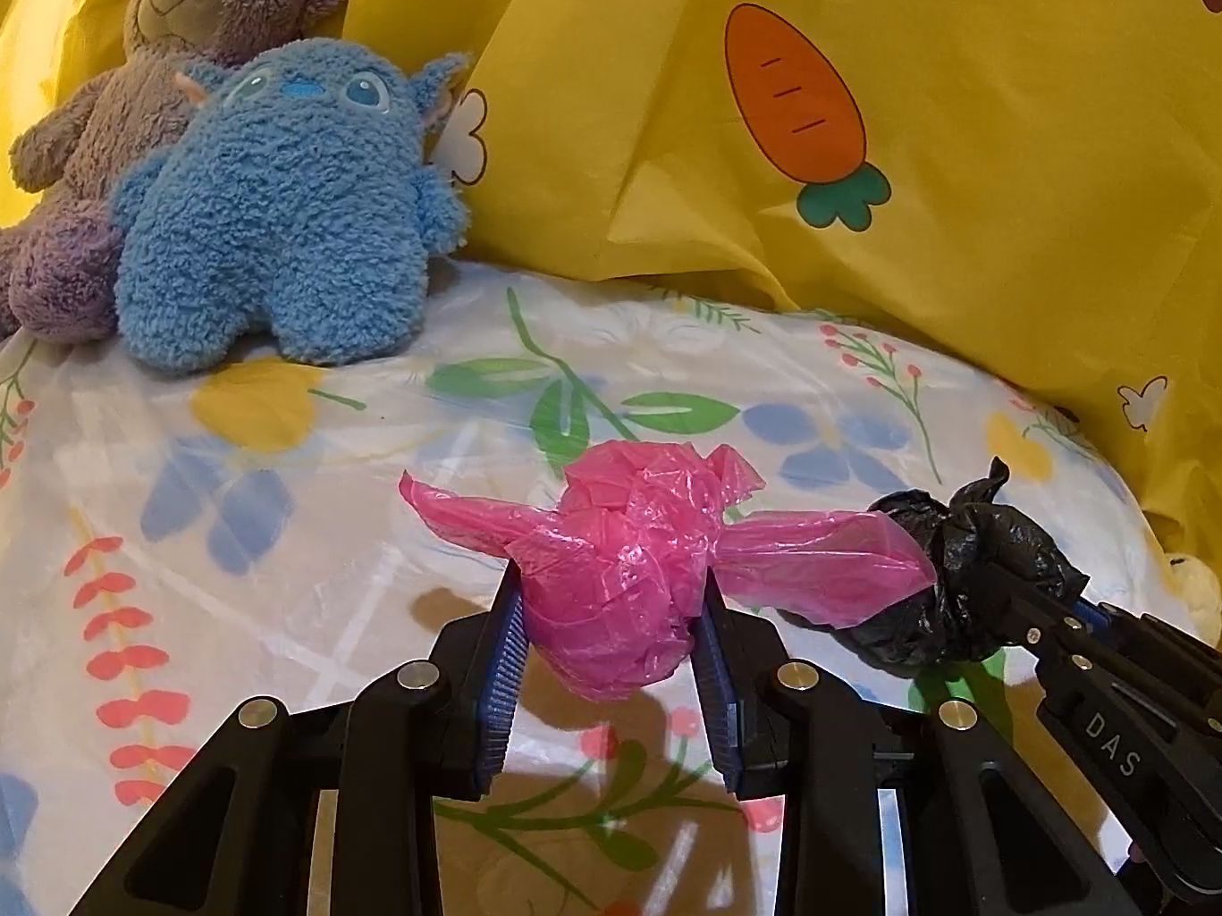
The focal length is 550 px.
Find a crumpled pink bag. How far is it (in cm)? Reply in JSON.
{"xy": [625, 579], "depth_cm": 9.4}
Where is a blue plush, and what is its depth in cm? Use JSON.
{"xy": [285, 213], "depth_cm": 19.6}
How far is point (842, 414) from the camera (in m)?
0.285
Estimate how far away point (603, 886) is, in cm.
10.4
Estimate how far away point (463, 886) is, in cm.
9.7
